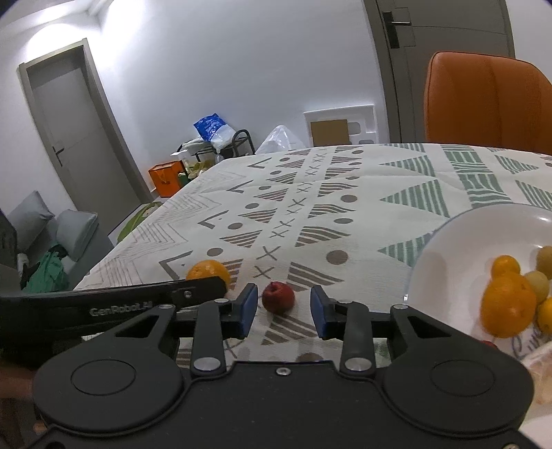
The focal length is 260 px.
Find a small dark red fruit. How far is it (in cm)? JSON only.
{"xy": [278, 296], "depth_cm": 18.4}
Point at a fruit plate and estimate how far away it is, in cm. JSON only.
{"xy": [451, 271], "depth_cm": 14.7}
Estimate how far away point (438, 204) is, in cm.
23.0
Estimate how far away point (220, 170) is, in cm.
48.1
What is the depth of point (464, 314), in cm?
13.3
